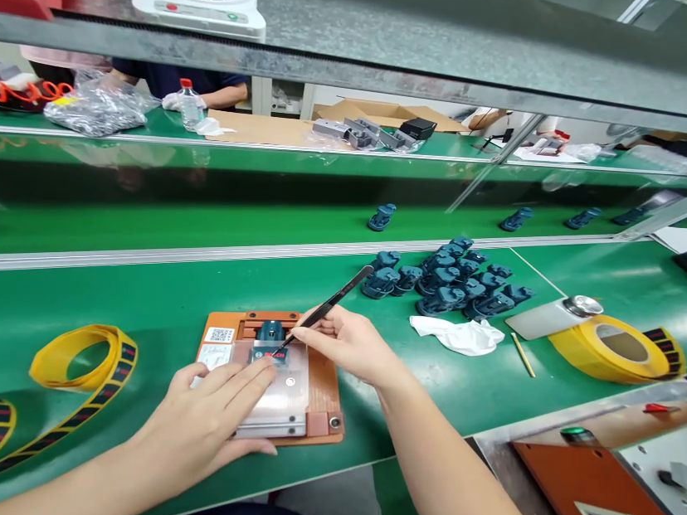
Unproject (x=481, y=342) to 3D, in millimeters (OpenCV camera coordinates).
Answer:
(215, 177, 444)

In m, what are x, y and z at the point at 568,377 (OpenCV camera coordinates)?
(0.362, 0.259, 0.473)

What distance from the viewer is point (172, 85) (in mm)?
896

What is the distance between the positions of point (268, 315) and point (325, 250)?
24.6 cm

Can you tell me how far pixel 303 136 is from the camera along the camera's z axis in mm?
983

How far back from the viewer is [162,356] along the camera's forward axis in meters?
0.338

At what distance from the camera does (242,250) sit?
0.549m

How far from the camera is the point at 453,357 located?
0.439 metres

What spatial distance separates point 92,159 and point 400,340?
6.705 feet

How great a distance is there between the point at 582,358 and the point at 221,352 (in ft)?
1.866

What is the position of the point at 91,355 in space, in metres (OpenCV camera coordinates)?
(-0.329, 0.171, 0.309)

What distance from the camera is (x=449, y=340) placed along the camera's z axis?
0.450 meters

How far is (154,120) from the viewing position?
99.6 cm

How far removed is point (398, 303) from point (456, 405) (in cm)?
20.4

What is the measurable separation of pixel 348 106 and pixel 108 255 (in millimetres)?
1789

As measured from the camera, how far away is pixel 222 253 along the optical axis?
1.699 ft

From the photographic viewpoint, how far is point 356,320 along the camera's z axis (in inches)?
11.26
